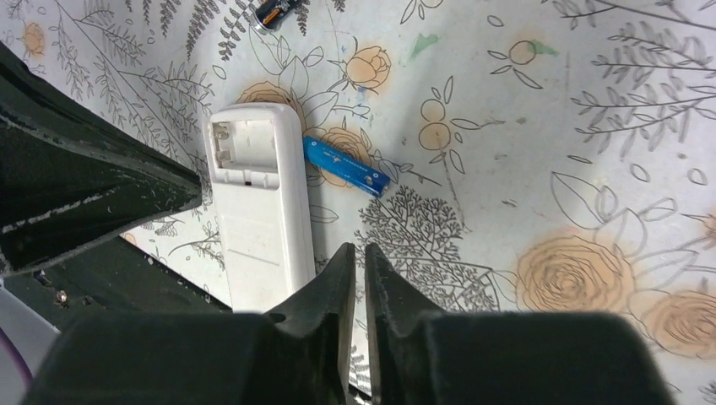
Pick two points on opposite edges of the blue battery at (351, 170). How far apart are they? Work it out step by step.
Real span ≈ 4.1 cm
Edge pixels: (303, 145), (385, 188)
Apparent span = √((385 − 303)² + (188 − 145)²) = 93 px
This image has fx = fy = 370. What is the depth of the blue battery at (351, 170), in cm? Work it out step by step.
Distance from the camera = focal length × real span / apparent span = 370 × 4.1 / 93 = 16.3 cm
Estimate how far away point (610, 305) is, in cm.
13.8
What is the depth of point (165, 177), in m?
0.169
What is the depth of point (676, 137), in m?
0.117
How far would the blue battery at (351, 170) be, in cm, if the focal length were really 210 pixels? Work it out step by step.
Distance from the camera = focal length × real span / apparent span = 210 × 4.1 / 93 = 9.3 cm
